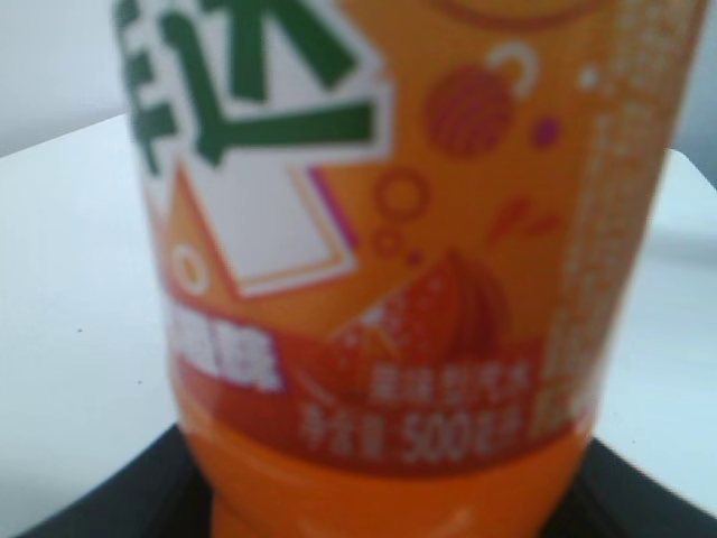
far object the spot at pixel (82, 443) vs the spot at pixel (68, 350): the spot at pixel (68, 350)
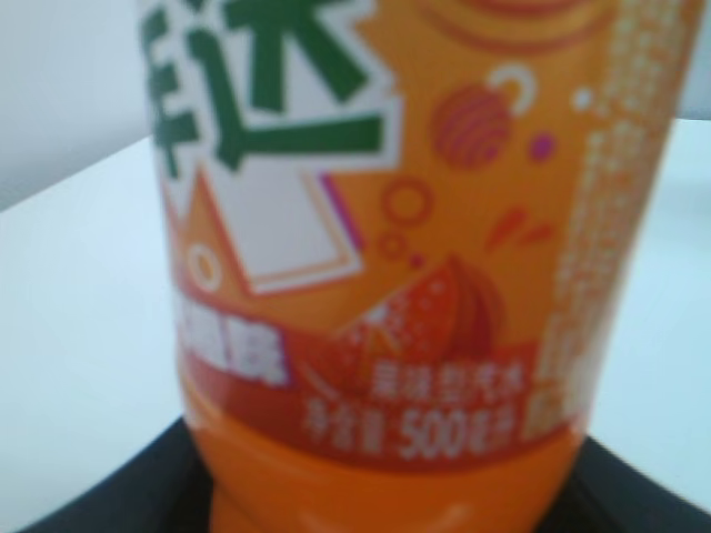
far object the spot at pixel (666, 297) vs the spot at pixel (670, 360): the spot at pixel (666, 297)
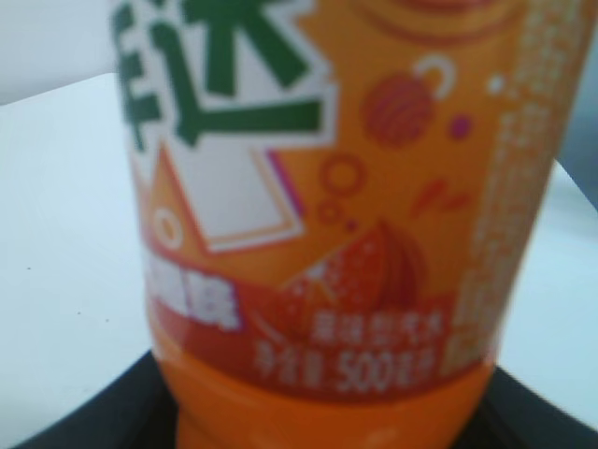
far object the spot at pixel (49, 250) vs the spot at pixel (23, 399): the spot at pixel (49, 250)
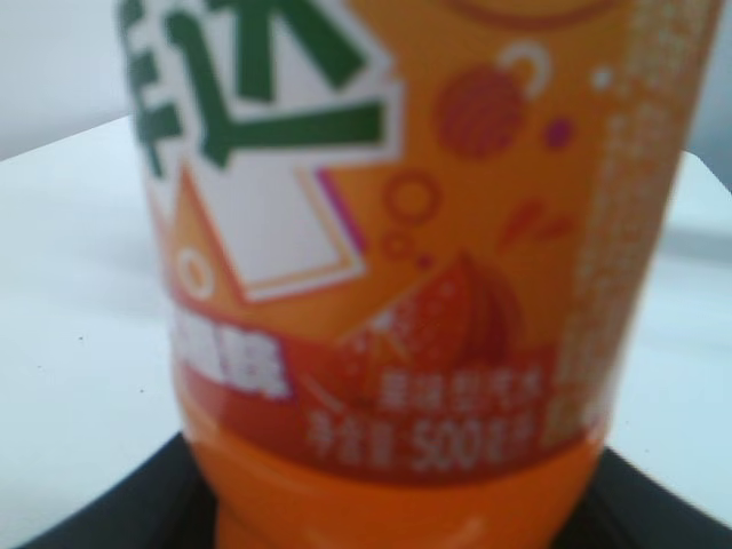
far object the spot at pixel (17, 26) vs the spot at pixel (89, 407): the spot at pixel (17, 26)
